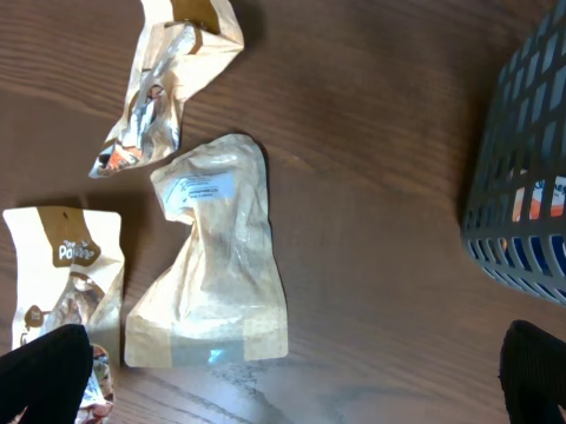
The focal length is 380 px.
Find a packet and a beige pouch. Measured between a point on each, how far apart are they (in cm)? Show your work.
Packet: at (205, 318), depth ≈ 36.0 cm
Beige pouch: at (70, 254), depth ≈ 39.0 cm
Difference across the image ≈ 15.5 cm
Depth difference = 39.0 − 36.0 = 3.0 cm
Distance = √(difference across the image² + depth difference²) = √(15.5² + 3.0²) = 15.8 cm
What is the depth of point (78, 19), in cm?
43.3
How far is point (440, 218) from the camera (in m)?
0.386
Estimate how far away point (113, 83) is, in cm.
42.2
